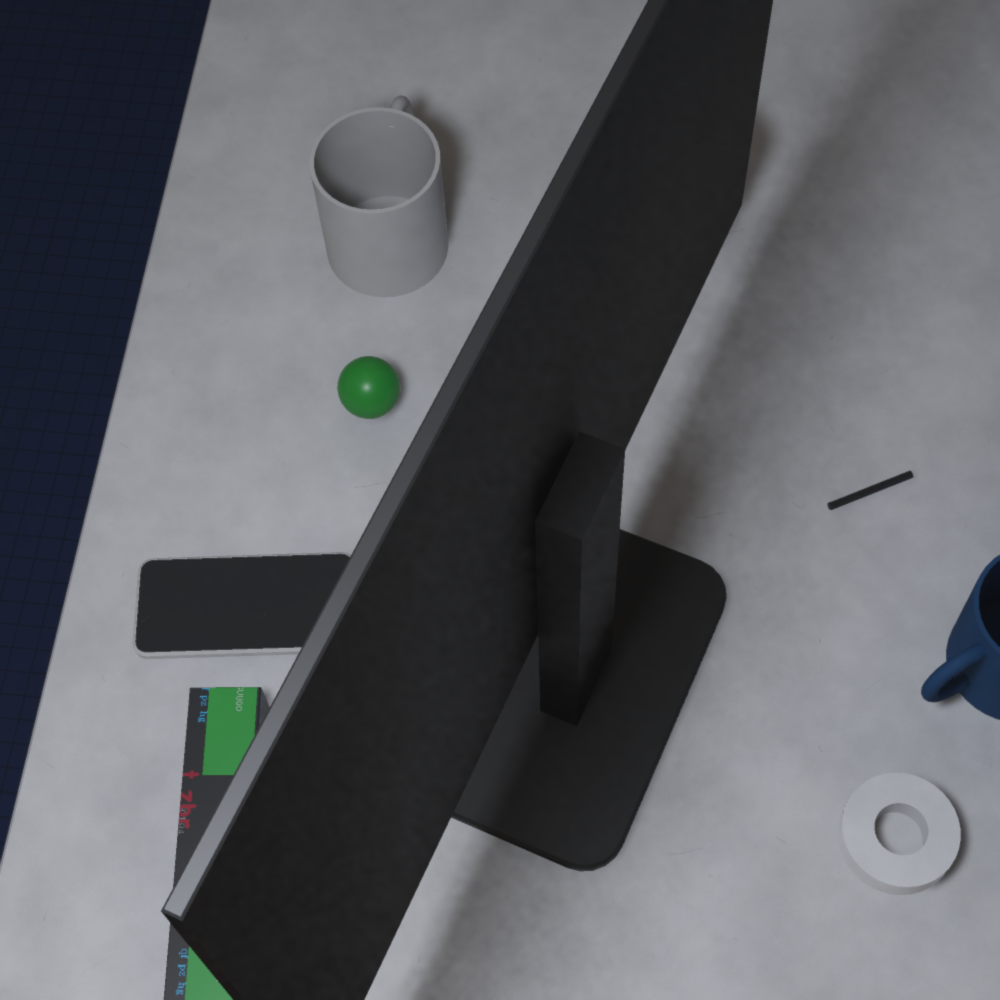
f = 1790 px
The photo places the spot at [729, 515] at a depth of 118.4 cm.
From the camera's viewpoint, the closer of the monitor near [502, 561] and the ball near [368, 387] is the monitor.
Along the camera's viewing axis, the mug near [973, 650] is 105.7 cm out.
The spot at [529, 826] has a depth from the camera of 108.3 cm.
